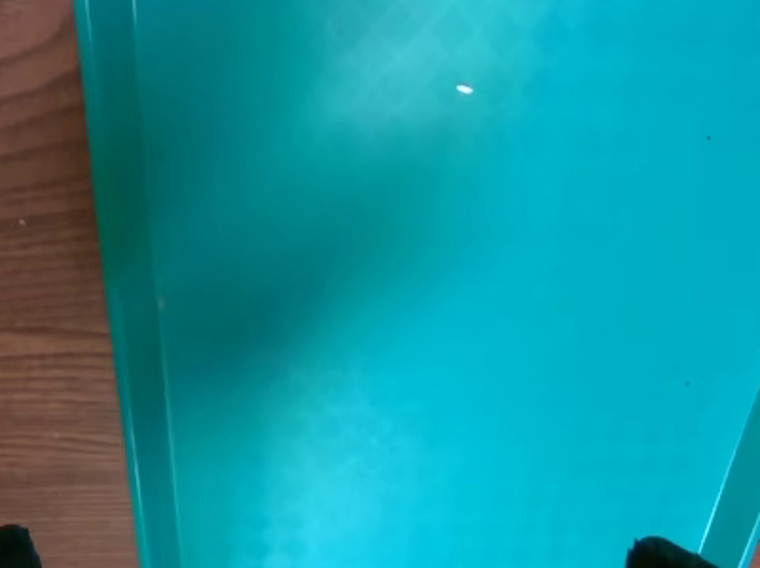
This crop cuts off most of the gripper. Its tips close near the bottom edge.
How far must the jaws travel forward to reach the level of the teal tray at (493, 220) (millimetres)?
170
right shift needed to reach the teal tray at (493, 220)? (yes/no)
yes
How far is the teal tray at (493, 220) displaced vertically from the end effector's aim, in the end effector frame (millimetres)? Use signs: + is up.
8
